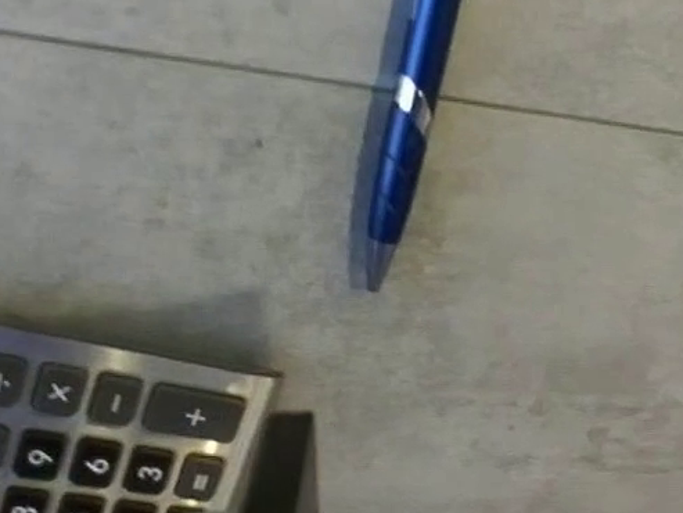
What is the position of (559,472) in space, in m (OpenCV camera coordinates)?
(0.069, 0.068, 0.315)

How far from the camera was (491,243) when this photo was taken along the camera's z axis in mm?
280

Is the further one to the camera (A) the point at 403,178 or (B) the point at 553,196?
(B) the point at 553,196

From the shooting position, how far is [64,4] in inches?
9.23

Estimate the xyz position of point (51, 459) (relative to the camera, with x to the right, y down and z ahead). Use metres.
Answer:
(-0.073, 0.051, 0.257)

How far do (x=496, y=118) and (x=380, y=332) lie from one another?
0.066 m

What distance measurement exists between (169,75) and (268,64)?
23mm

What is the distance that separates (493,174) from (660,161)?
0.162 ft

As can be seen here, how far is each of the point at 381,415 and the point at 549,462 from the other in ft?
0.197

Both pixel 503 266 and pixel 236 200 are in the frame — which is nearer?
pixel 236 200

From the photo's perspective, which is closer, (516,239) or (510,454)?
(516,239)

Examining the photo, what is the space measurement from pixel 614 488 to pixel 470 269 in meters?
0.099

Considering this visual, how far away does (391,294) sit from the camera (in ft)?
0.915

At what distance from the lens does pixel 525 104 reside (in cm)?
26.7

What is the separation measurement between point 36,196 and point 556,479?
7.00 inches

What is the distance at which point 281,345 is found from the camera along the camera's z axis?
0.277 metres

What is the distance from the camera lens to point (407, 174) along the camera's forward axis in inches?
10.03

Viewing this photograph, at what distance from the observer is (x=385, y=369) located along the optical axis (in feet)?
0.942

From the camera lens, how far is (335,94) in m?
0.255

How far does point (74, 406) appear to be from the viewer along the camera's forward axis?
25.4 centimetres

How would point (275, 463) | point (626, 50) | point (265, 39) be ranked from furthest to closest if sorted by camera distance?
point (626, 50) → point (265, 39) → point (275, 463)

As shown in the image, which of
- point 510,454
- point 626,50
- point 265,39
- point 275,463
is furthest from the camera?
point 510,454

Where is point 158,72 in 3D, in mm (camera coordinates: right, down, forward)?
(-42, -43, 244)
